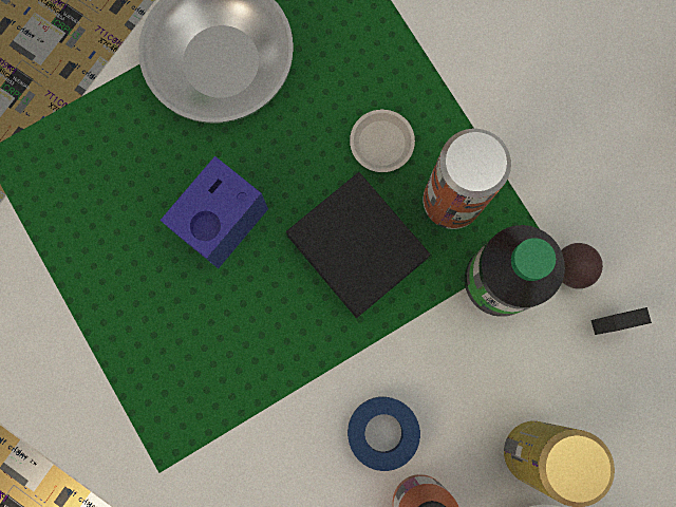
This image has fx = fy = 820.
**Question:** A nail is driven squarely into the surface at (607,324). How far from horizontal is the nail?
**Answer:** 0 degrees

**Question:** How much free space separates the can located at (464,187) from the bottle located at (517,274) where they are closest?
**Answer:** 2.4 centimeters

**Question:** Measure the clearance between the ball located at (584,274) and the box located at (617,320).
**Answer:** 2.8 centimeters

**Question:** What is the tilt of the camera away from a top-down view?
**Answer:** 9 degrees

